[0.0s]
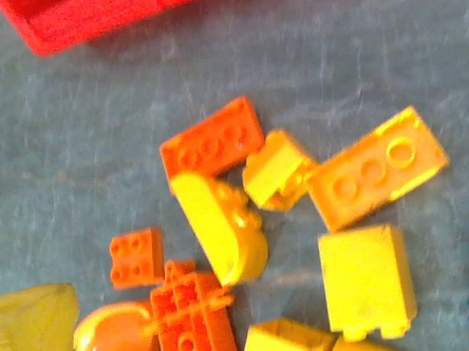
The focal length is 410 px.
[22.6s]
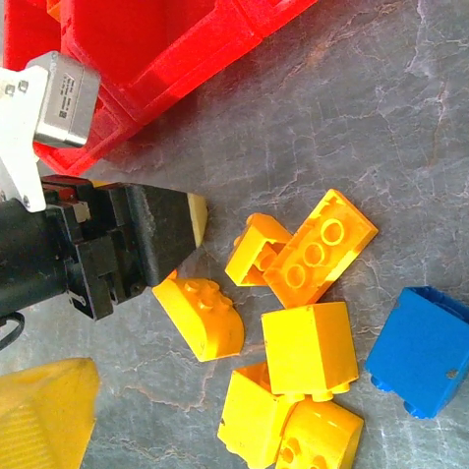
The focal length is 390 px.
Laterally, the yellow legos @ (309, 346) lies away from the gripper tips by 0.8 centimeters to the right.
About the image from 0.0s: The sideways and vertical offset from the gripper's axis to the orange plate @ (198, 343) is 4.4 centimeters to the left and 10.3 centimeters down.
